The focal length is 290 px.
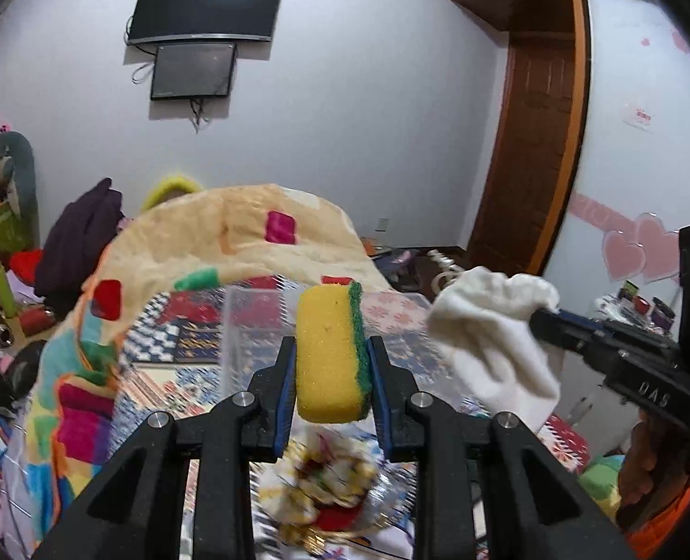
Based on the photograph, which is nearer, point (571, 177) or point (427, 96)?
point (571, 177)

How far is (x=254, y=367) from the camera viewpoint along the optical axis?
303 millimetres

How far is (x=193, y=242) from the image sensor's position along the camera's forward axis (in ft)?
2.026

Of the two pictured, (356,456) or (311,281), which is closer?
(356,456)

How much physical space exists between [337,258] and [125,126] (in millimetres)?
1269

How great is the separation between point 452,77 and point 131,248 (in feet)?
6.786

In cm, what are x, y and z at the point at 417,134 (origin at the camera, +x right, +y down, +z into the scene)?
(47.9, -94.1, 165.8)

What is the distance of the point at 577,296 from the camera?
37.08 inches

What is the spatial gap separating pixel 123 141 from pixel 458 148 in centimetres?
213.7

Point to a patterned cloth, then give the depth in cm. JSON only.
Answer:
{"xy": [329, 480], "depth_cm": 15.2}

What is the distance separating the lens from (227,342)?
0.743 feet

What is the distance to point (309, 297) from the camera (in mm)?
134

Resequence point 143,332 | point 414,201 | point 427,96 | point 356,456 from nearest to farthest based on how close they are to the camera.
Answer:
point 356,456, point 143,332, point 427,96, point 414,201

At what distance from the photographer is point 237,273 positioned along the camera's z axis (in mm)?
528

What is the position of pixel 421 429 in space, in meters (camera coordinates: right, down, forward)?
(0.023, 0.044, 0.074)

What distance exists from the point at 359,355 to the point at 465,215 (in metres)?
2.413

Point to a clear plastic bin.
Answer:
(259, 326)

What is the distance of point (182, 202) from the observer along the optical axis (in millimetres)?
658

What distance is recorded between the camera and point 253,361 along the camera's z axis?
310 millimetres
